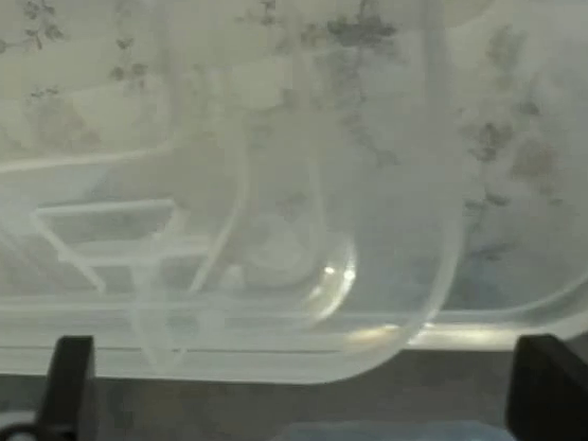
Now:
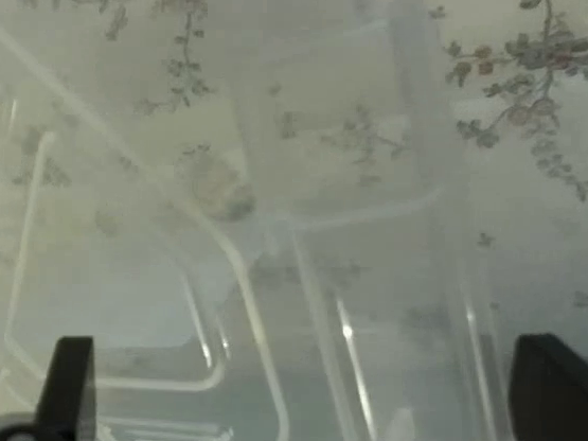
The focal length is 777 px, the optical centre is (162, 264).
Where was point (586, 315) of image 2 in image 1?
[377, 270]
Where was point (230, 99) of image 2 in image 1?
[81, 46]
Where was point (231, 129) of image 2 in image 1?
[80, 77]
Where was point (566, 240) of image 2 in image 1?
[365, 202]
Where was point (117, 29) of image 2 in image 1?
out of view
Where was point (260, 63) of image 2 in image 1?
[112, 14]
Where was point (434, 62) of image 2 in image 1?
[268, 31]
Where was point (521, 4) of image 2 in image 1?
out of view
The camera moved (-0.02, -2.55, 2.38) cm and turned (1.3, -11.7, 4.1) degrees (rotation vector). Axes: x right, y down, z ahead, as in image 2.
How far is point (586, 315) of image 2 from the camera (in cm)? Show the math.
In image 1: (377, 270)
Lens distortion: small
Without the rotation = (377, 270) rotated by (-1.3, 11.7, -4.1) degrees = (561, 266)
Shift in y = 266 − 315 = -49 px
Pixels from centre = 266 − 264 = 2 px
Depth = (focal length × move down − pixels from centre × move ahead) ÷ shift = (777 × (-2.55) − 2 × 2.38) ÷ (-49) = (-1981.35 − 4.76) ÷ (-49) = -1986.11 ÷ (-49) = 40.5 cm
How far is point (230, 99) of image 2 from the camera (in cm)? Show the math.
In image 1: (81, 46)
Lens distortion: small
Without the rotation = (81, 46) rotated by (-1.3, 11.7, -4.1) degrees = (225, 66)
Shift in y = 66 − 99 = -33 px
Pixels from centre = 66 − 264 = -198 px
Depth = (focal length × move down − pixels from centre × move ahead) ÷ shift = (777 × (-2.55) − (-198) × 2.38) ÷ (-33) = (-1981.35 − (-471.24)) ÷ (-33) = -1510.11 ÷ (-33) = 45.8 cm
